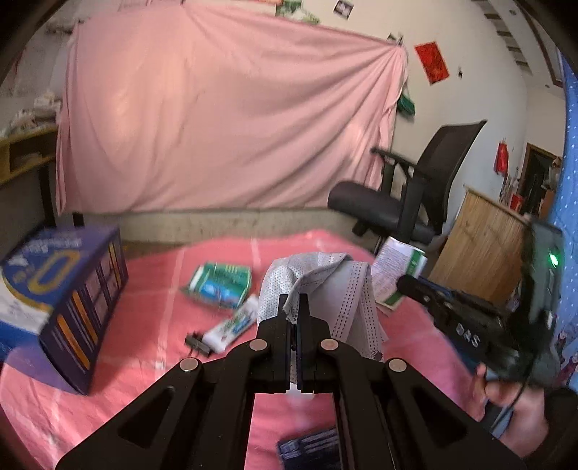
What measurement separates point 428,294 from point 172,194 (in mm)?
1136

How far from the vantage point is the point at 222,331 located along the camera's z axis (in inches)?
7.19

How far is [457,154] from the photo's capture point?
1.839ft

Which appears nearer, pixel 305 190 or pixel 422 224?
pixel 422 224

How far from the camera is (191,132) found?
34.42 inches

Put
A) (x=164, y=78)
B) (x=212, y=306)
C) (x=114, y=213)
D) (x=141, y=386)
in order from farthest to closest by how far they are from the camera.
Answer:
(x=114, y=213) > (x=164, y=78) > (x=212, y=306) > (x=141, y=386)

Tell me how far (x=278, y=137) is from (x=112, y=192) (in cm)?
90.6

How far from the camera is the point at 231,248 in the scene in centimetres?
30.5

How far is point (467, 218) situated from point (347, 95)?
0.859 meters

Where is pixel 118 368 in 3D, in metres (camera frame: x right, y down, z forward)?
(-0.145, 0.106, 0.122)

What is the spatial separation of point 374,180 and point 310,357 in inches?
51.36

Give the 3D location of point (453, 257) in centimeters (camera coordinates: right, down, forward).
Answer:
(65.9, 5.4, 71.9)

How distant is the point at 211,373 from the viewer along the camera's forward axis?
66 mm

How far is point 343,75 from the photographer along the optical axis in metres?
0.909

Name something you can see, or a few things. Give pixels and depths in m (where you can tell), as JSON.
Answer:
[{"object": "black office chair", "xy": [408, 203], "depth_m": 0.605}, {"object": "black binder clip", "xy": [197, 344], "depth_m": 0.164}, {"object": "dark blue box", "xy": [61, 293]}, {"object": "white tube", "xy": [235, 325], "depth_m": 0.194}, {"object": "pink tablecloth", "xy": [152, 347], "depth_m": 0.153}, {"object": "green packet", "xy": [220, 284], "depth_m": 0.240}]

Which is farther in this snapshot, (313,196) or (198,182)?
(313,196)

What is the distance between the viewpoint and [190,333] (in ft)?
0.576

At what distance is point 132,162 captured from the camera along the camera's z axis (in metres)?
0.823
